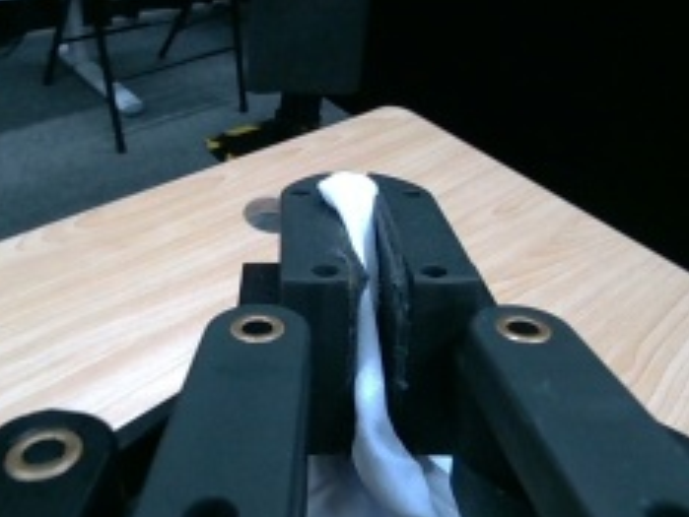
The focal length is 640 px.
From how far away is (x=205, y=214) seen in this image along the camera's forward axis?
1.728ft

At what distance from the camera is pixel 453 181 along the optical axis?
2.041 ft

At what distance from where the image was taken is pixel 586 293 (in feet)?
1.727

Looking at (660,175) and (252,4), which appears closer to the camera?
(660,175)

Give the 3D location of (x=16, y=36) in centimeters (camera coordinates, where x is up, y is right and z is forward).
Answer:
(77.5, -114.7, 212.4)

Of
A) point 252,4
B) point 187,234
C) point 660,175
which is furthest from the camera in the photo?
point 252,4

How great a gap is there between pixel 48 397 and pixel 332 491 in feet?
1.108

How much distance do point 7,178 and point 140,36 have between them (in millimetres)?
961

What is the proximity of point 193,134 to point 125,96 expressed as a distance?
0.802 feet

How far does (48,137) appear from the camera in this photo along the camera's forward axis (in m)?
1.716

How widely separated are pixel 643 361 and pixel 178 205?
37.6 cm

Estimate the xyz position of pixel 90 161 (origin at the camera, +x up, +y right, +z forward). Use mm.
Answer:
(261, -681, 1661)

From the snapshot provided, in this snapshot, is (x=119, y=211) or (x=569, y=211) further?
(x=569, y=211)

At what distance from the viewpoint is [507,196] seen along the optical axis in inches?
24.35

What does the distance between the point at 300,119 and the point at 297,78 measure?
0.187 m

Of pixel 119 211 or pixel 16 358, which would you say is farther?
pixel 119 211

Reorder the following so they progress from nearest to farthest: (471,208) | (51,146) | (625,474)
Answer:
1. (625,474)
2. (471,208)
3. (51,146)

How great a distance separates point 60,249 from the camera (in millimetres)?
467

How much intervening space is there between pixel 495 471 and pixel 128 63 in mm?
2279

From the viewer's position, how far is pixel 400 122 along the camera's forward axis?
69.6 cm

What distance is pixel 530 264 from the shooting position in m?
0.543

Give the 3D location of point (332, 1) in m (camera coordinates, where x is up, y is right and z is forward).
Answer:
(0.571, -0.027, 1.398)

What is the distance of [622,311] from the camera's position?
51.7 centimetres
